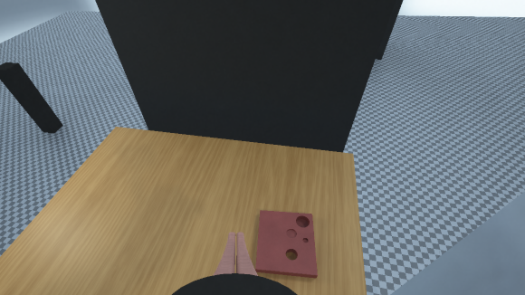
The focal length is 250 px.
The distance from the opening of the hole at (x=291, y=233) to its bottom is 0.4 cm.
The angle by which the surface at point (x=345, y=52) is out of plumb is 0°.
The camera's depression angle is 43°.
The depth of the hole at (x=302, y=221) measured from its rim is 1.0 cm.
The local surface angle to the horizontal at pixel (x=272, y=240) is 0°.
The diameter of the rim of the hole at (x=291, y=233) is 1.7 cm.
